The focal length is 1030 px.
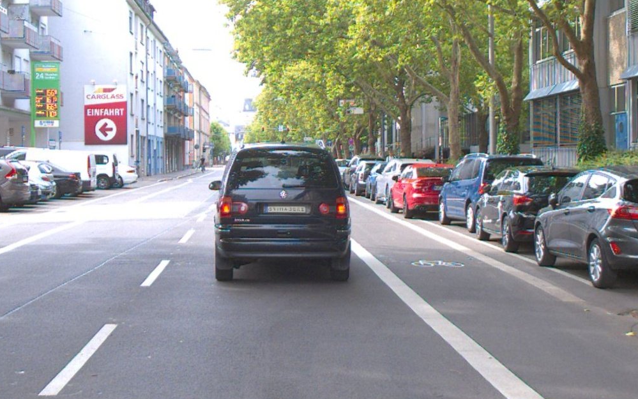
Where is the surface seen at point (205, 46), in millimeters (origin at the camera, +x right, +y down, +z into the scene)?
(-7696, -9832, 69029)

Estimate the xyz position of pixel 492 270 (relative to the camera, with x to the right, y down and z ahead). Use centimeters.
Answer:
(246, 96, 1484)

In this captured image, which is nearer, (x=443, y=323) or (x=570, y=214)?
(x=443, y=323)

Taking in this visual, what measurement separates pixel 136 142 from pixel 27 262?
211 feet

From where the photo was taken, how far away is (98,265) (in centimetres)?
1514

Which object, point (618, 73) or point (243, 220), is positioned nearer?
point (243, 220)

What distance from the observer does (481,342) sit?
9188 mm

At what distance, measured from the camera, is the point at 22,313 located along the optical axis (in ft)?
34.6

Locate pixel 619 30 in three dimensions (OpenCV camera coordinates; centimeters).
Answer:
(1138, -612, 3934)

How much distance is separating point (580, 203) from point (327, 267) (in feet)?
11.9

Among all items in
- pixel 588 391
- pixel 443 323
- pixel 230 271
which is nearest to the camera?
pixel 588 391

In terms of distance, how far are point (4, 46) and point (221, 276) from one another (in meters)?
48.5

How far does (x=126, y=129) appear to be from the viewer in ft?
238

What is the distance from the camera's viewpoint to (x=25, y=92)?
56.6 metres

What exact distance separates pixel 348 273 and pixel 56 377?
18.9ft

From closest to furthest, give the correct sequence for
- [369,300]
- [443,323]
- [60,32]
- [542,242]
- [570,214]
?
[443,323], [369,300], [570,214], [542,242], [60,32]

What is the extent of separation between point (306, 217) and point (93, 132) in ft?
204

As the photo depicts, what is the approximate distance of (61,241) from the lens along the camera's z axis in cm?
1937

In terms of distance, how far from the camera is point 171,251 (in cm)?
1707

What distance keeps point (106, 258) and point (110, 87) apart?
57.9m

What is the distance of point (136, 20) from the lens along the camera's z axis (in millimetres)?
79084

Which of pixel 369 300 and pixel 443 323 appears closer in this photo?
pixel 443 323

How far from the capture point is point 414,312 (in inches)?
430
